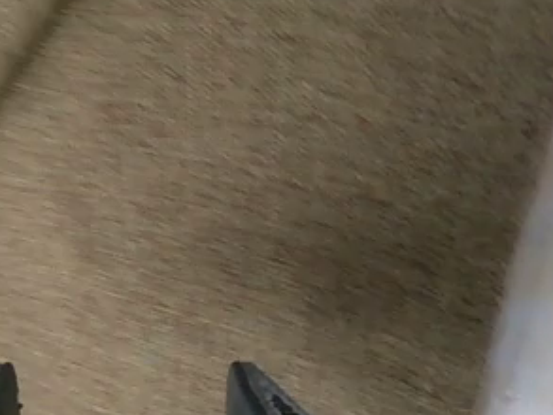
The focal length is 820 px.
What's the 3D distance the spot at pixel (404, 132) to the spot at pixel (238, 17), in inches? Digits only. 1.3
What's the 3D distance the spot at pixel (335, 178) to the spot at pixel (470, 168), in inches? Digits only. 0.9
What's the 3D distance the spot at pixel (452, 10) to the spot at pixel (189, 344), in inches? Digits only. 3.5
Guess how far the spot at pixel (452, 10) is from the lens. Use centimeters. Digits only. 12.4
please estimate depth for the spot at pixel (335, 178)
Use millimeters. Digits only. 143
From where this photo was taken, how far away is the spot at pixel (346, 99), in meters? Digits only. 0.136
